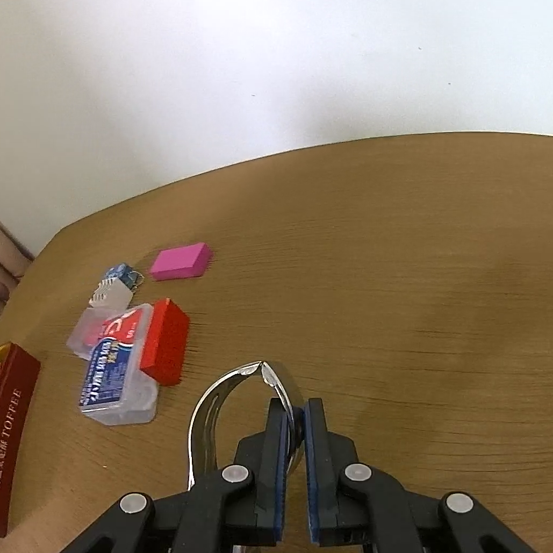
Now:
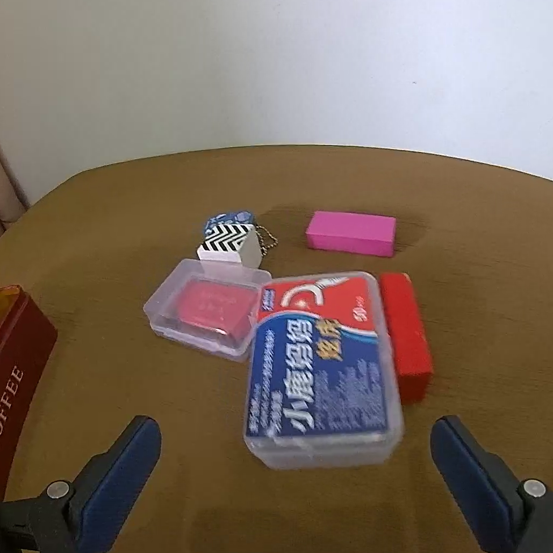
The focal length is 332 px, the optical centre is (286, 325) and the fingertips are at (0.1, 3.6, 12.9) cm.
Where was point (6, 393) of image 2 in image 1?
[11, 404]
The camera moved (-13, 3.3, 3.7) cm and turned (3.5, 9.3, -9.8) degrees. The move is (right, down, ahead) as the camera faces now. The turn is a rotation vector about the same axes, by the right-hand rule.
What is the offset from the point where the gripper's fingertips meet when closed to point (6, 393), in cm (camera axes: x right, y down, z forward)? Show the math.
Match in image 1: (11, 404)
Lens distortion: too large to triangulate
Depth: about 18.3 cm
Right of the camera: about -21.6 cm
Down from the camera: about 5.2 cm
From the fingertips = (right, down, depth) - fingertips = (-21.6, 5.2, 18.3) - (0.1, 3.6, 12.9) = (-21.7, 1.6, 5.4) cm
Between the fingers? no
